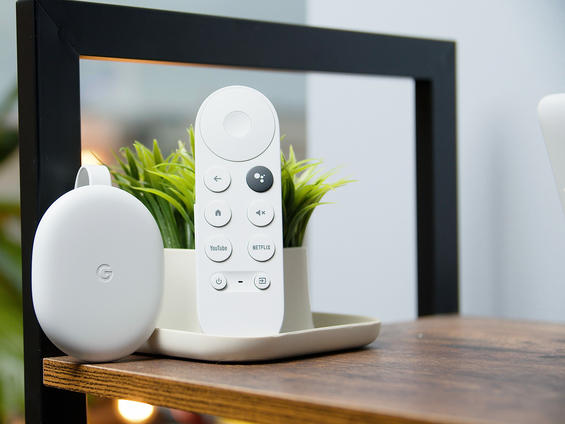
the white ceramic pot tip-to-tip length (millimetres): 73
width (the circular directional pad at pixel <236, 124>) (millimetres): 36
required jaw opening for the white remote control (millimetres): 40
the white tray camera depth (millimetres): 370
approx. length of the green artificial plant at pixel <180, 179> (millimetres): 126
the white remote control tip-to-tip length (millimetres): 120
